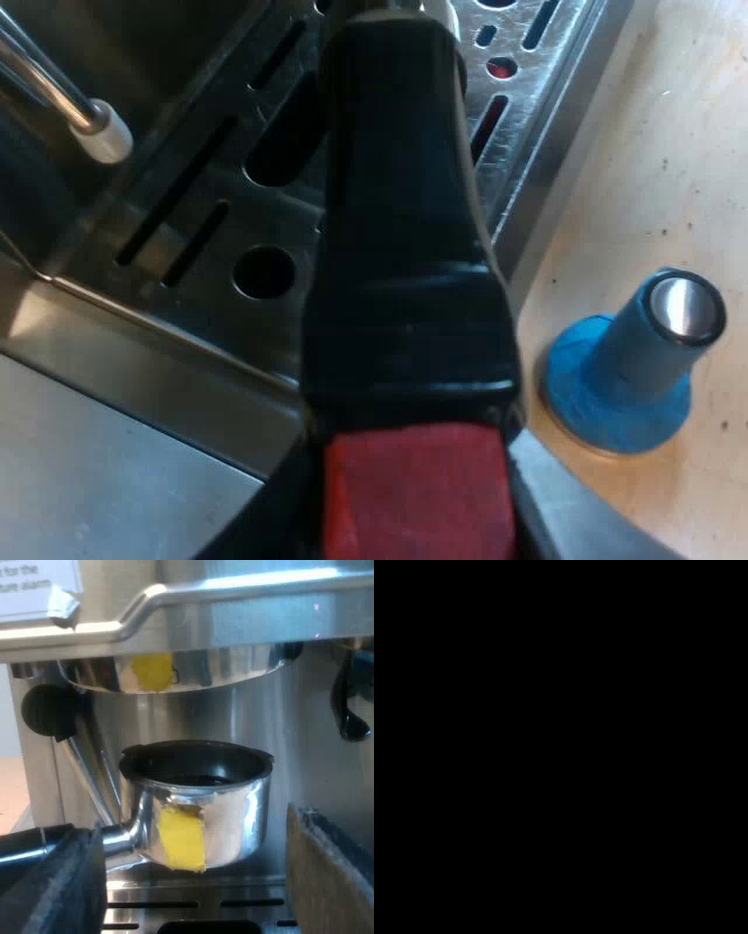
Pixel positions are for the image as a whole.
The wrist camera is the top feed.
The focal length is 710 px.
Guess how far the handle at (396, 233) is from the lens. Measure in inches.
It's about 3.7 inches away.

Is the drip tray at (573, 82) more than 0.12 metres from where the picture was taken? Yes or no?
yes

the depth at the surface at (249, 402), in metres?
Roughly 0.196 metres.

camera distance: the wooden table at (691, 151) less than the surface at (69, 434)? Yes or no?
no

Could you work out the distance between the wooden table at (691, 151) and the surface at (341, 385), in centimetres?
Somewhere around 27.7 centimetres.

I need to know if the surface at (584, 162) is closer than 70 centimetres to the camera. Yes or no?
yes

